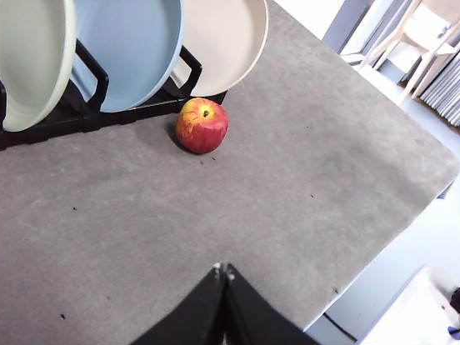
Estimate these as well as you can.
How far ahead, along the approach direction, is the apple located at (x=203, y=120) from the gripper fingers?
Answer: about 39.0 centimeters
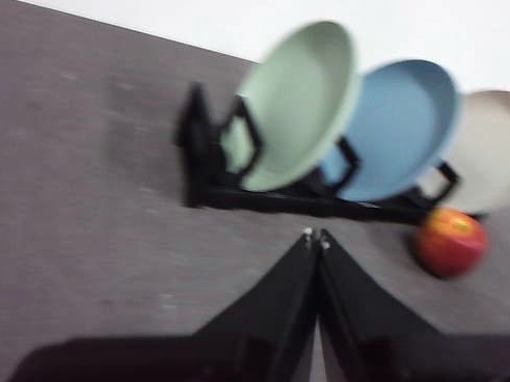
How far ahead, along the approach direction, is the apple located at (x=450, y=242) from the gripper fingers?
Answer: about 31.7 centimeters
